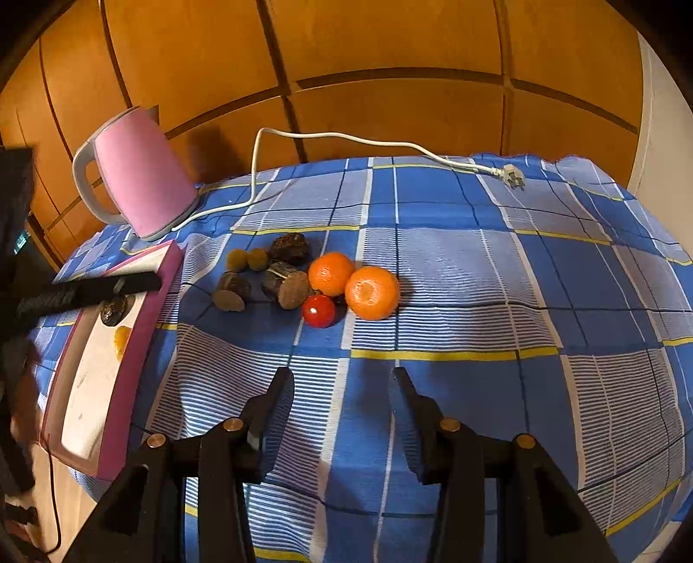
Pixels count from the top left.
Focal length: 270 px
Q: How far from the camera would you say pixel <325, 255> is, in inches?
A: 8.6 in
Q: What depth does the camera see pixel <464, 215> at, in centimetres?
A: 27.7 cm
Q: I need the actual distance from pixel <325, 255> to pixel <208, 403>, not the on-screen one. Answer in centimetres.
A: 14.6 cm
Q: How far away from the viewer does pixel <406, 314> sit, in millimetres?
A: 209 mm
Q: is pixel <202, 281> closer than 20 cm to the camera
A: No
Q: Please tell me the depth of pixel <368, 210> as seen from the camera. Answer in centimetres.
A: 31.1 cm
